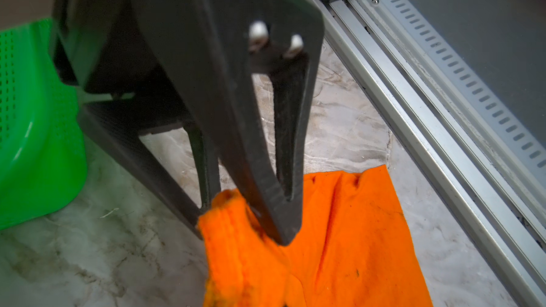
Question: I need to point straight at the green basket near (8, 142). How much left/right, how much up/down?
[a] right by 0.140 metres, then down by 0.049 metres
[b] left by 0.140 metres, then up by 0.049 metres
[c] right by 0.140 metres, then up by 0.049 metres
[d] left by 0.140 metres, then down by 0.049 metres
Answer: [b] left by 0.140 metres, then up by 0.049 metres

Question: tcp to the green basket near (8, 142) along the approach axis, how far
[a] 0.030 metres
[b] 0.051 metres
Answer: [b] 0.051 metres

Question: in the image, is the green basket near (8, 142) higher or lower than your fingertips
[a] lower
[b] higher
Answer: [b] higher

